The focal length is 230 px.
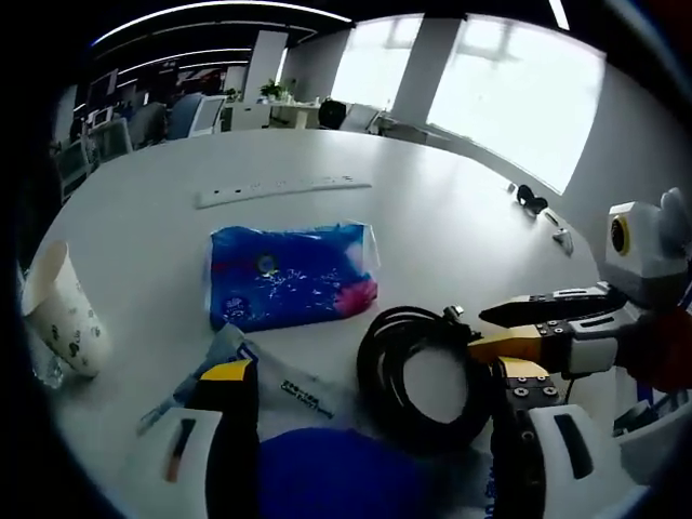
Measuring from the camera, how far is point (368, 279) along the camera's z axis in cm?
18.1

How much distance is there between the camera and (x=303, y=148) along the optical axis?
51.1 centimetres

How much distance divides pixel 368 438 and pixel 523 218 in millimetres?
749

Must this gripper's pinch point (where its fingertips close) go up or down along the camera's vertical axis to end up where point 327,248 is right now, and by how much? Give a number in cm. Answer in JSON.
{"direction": "up", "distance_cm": 6.5}

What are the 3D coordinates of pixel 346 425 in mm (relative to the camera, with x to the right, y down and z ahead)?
(-12, 87, 103)

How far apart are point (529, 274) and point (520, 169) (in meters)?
2.056

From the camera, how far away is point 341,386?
120 millimetres

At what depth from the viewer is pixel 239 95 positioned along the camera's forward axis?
11.518ft

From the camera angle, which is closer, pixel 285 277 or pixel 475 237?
pixel 285 277

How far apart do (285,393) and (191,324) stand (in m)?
0.088

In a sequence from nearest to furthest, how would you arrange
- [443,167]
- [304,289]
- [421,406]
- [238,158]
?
[421,406] → [304,289] → [238,158] → [443,167]

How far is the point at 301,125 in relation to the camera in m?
3.153

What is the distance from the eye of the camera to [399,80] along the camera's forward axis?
2.379 metres

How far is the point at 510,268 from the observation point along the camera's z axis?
30.9 cm

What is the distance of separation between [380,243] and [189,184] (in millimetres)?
319

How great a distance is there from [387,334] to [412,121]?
3044 millimetres

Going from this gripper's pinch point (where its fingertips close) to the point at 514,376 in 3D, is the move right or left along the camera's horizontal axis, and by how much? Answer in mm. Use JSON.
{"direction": "right", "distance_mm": 69}

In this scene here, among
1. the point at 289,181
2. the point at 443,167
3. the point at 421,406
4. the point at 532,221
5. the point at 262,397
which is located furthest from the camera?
the point at 443,167

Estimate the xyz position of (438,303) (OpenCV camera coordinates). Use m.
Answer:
(0.068, 0.035, 0.210)

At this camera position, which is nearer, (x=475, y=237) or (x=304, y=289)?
(x=304, y=289)

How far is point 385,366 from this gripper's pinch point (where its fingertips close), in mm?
18

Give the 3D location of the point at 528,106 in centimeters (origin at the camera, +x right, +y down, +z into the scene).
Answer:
(156.8, -155.9, 139.6)

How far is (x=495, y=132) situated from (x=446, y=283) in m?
2.432

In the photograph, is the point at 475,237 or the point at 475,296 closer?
the point at 475,296

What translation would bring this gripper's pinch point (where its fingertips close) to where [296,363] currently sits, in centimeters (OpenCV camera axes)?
(-4.3, 1.2, 0.8)

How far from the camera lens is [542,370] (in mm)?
77

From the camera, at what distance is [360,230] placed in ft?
0.631
